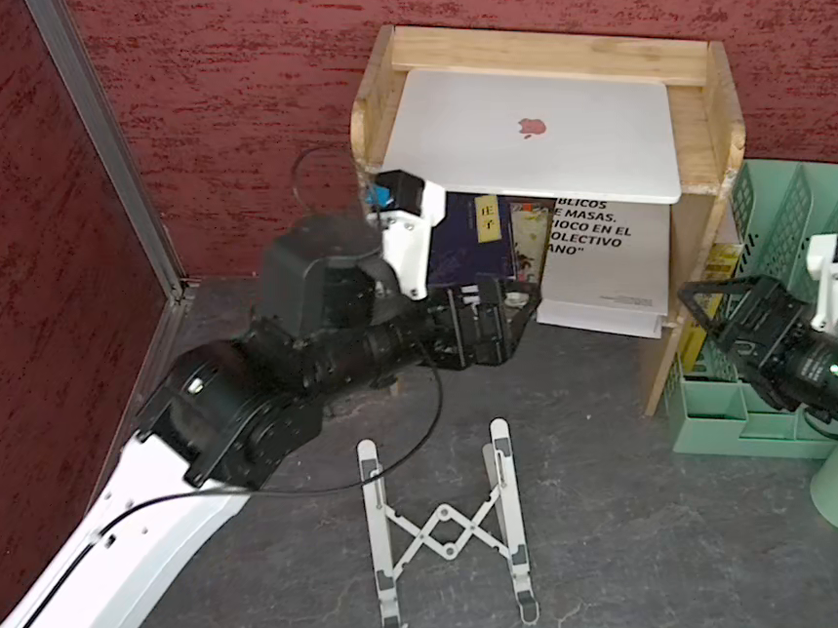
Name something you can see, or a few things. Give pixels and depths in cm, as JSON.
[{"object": "silver folding laptop stand", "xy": [447, 530], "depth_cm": 88.0}]
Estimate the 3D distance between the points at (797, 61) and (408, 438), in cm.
75.1
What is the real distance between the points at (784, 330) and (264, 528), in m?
0.714
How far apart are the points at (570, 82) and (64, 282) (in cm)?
70.8
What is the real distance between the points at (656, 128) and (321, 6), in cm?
45.2
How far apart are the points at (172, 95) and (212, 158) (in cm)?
11.2
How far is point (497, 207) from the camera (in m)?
0.977
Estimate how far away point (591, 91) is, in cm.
82.5
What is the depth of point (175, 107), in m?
1.010
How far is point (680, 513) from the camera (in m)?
0.962
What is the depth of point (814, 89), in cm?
98.9
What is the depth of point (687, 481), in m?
0.996
